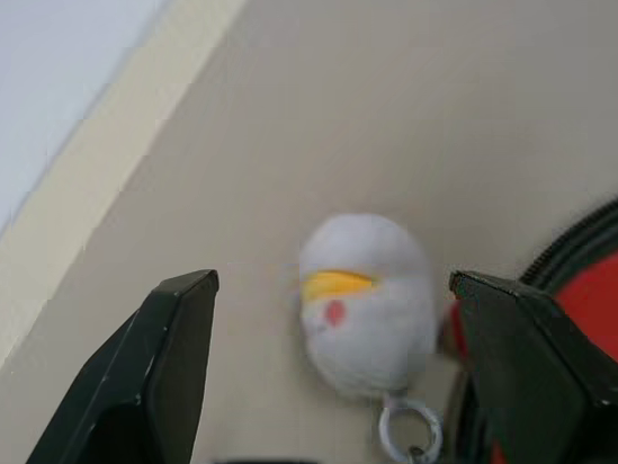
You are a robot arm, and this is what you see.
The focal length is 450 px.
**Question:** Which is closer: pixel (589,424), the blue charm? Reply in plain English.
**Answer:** The camera can't see the blue charm from here.

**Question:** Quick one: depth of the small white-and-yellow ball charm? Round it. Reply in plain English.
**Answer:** 14 centimetres from the camera.

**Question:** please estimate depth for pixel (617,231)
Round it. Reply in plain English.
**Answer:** 15 centimetres from the camera.

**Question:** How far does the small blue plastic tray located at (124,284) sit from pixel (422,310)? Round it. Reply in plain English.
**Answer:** This image doesn't seem to have a small blue plastic tray in it.

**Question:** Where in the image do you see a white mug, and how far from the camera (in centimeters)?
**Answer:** I don't see any white mug in this image.

